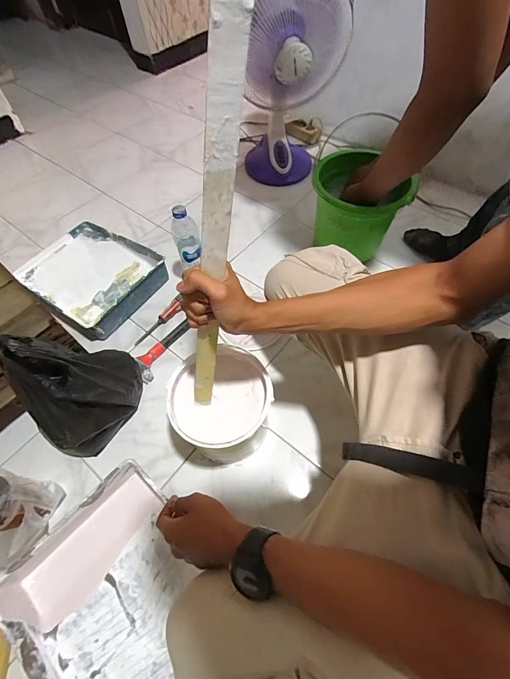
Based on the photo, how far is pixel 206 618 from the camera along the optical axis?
344mm

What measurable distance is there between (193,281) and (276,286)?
0.231m

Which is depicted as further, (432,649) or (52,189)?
(52,189)

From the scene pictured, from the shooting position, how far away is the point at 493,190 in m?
1.045

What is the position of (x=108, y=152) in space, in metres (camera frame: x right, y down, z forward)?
(-0.615, -0.786, 1.310)

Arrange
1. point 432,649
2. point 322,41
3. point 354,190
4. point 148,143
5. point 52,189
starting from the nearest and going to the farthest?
point 432,649 → point 354,190 → point 322,41 → point 52,189 → point 148,143

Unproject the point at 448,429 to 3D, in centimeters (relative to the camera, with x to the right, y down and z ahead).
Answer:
(24.6, 11.4, 39.9)

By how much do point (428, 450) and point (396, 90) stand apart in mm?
1372

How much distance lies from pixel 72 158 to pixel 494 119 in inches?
60.12

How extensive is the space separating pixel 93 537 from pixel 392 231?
1136 mm

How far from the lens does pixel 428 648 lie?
249mm

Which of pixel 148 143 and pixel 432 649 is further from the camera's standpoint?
pixel 148 143

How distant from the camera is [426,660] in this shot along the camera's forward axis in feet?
0.814

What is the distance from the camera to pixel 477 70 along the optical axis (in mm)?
429

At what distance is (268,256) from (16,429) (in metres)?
0.801

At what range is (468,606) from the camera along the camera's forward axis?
258mm

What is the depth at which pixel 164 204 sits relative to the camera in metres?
1.109

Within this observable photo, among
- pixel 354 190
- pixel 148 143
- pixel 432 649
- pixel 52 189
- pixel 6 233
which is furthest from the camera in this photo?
pixel 148 143

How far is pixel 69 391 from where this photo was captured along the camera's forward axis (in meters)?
0.547

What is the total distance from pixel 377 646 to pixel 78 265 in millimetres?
1035

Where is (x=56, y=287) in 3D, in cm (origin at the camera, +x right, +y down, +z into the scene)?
(-56.4, -14.9, 89.1)

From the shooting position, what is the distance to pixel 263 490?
646 millimetres
